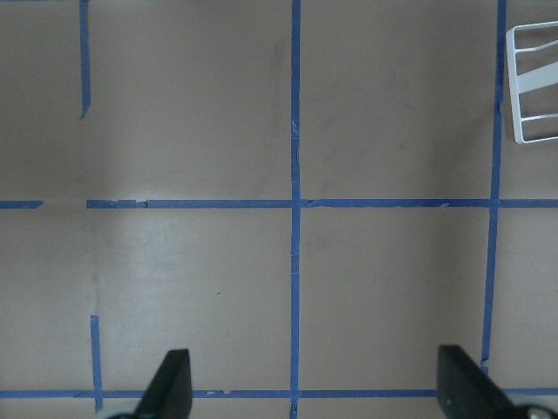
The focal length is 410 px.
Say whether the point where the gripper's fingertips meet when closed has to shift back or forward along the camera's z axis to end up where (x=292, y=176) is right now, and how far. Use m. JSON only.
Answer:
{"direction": "forward", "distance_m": 0.322}

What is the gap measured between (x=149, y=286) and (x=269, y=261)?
0.492ft

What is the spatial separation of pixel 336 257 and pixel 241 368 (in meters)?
0.183

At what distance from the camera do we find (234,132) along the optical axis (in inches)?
18.77

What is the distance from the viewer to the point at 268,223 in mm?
488

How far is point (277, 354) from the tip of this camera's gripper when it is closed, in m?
0.366

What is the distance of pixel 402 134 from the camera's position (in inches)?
18.84

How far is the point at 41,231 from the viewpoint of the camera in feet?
1.595

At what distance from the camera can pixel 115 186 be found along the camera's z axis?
0.482 metres

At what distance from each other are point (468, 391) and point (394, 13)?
17.70 inches

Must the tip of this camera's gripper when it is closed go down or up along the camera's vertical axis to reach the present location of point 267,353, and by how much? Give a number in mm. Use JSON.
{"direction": "down", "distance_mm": 122}

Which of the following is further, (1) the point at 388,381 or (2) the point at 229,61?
(1) the point at 388,381

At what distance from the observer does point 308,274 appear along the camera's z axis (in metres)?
0.494

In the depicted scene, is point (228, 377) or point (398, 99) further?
point (228, 377)

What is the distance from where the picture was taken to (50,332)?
499 millimetres

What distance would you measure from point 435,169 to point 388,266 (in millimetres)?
129

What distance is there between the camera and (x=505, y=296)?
1.636 ft

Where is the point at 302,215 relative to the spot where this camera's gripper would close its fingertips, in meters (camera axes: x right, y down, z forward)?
(0.015, -0.051, 0.327)

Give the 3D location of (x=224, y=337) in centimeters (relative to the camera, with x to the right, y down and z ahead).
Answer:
(-7.0, 15.8, 50.2)

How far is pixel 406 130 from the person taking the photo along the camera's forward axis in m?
0.478

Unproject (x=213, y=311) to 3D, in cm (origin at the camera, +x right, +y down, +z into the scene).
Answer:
(-8.3, 12.5, 49.8)

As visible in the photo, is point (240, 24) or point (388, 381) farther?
point (388, 381)

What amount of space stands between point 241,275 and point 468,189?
292 millimetres

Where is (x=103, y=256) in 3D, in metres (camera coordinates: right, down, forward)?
(-0.214, 0.056, 0.490)

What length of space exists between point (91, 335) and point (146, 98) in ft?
0.972
